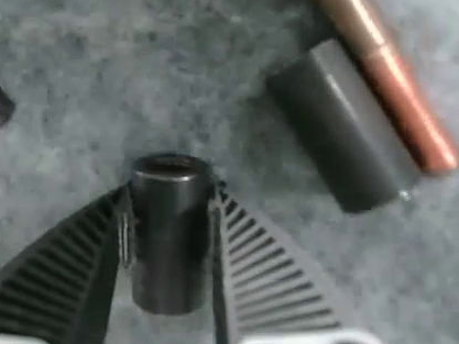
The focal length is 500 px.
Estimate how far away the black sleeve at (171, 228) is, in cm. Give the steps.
True size ≈ 3.8 cm
Opposite edges: (171, 153), (171, 314)
Size in the image = 314 − 153 = 161 px
Depth = focal length × true size ÷ size in the image = 500 × 3.8 ÷ 161 = 11.8 cm
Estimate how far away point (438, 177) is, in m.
0.115
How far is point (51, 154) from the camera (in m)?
0.137
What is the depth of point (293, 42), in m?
0.119
